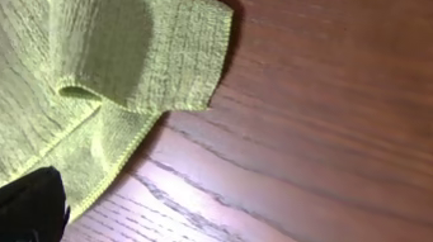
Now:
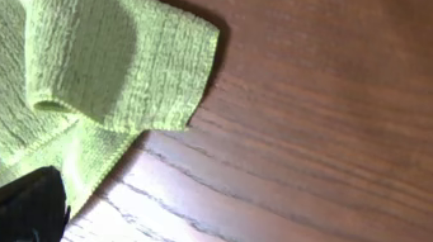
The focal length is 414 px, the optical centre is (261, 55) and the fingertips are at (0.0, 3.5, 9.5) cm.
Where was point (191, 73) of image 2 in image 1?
[208, 53]
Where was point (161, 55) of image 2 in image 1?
[178, 37]
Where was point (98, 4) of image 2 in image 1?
out of view
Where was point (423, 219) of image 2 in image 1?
out of view
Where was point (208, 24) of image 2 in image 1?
[222, 5]
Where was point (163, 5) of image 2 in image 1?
out of view
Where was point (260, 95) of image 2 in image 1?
[278, 70]
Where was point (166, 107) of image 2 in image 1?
[186, 87]
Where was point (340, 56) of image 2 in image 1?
[357, 26]
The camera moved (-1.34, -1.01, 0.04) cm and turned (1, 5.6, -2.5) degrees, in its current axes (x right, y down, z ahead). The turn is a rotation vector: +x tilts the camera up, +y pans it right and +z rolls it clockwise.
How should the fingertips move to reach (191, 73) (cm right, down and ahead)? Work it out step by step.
Same point in image 1: (208, 53)
Lens distortion: small
Without the rotation = (208, 53) rotated by (-1, -5.6, 2.5) degrees = (166, 57)
Shift in x = 166 − 191 = -25 px
Pixels from centre = 166 − 261 = -95 px
Depth = (focal length × move right − pixels from centre × move ahead) ÷ shift = (414 × (-1.34) − (-95) × 0.04) ÷ (-25) = (-554.76 − (-3.8)) ÷ (-25) = -550.96 ÷ (-25) = 22.0 cm
Right of the camera = (x − centre x) × depth ÷ focal length = (191 − 261) × 22.0 ÷ 414 = -3.7 cm
Down from the camera = (y − centre y) × depth ÷ focal length = (73 − 55) × 22.0 ÷ 414 = 1.0 cm
Offset = (right, down, depth) − fingertips = (-3.7, 1.0, 22.0) − (0.0, 3.5, 9.5) = (-3.7, -2.5, 12.5) cm
Would closing now pinch that exact spot? no
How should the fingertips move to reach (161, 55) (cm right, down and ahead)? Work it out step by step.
Same point in image 1: (178, 37)
Lens distortion: small
Without the rotation = (178, 37) rotated by (-1, -5.6, 2.5) degrees = (136, 39)
Shift in x = 136 − 161 = -25 px
Pixels from centre = 136 − 261 = -125 px
Depth = (focal length × move right − pixels from centre × move ahead) ÷ shift = (414 × (-1.34) − (-125) × 0.04) ÷ (-25) = (-554.76 − (-5)) ÷ (-25) = -549.76 ÷ (-25) = 22.0 cm
Right of the camera = (x − centre x) × depth ÷ focal length = (161 − 261) × 22.0 ÷ 414 = -5.3 cm
Down from the camera = (y − centre y) × depth ÷ focal length = (55 − 55) × 22.0 ÷ 414 = 0.0 cm
Offset = (right, down, depth) − fingertips = (-5.3, 0.0, 22.0) − (0.0, 3.5, 9.5) = (-5.3, -3.5, 12.5) cm
Would closing now pinch that exact spot? no
